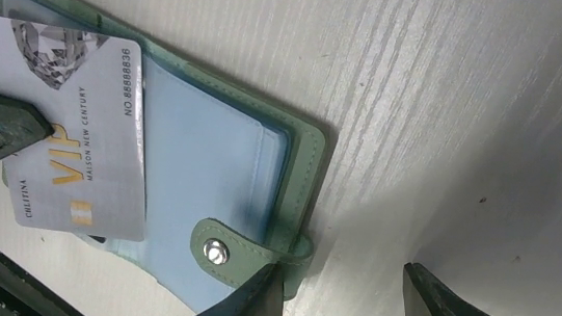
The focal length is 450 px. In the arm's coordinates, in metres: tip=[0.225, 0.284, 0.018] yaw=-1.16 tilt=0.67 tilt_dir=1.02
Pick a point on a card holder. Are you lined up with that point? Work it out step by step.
Card holder: at (234, 154)
Going straight down, the gripper lands at: (355, 257)
Offset right in the image ≈ -0.042 m
Offset up in the image ≈ 0.036 m
Image right, in the arm's axes = (cos(yaw), sin(yaw)) = (cos(-1.16), sin(-1.16)) = (0.399, -0.917)
Image up, in the arm's axes = (-sin(yaw), cos(yaw)) = (0.917, 0.399)
Move = offset right × image right + offset up × image up = -0.042 × (0.399, -0.917) + 0.036 × (0.917, 0.399) = (0.016, 0.053) m
New position = tip + move = (0.225, 0.284) + (0.016, 0.053) = (0.241, 0.337) m
Distance to move = √(0.016² + 0.053²) = 0.055 m
Lined up (within 0.02 m)? 0.055 ≥ 0.02, so no
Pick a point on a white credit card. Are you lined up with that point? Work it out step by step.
White credit card: at (65, 69)
Going straight down, the gripper lands at: (355, 257)
Offset right in the image ≈ -0.105 m
Offset up in the image ≈ 0.064 m
Image right, in the arm's axes = (cos(yaw), sin(yaw)) = (cos(-1.16), sin(-1.16)) = (0.399, -0.917)
Image up, in the arm's axes = (-sin(yaw), cos(yaw)) = (0.917, 0.399)
Move = offset right × image right + offset up × image up = -0.105 × (0.399, -0.917) + 0.064 × (0.917, 0.399) = (0.017, 0.122) m
New position = tip + move = (0.225, 0.284) + (0.017, 0.122) = (0.242, 0.406) m
Distance to move = √(0.017² + 0.122²) = 0.123 m
Lined up (within 0.02 m)? 0.123 ≥ 0.02, so no
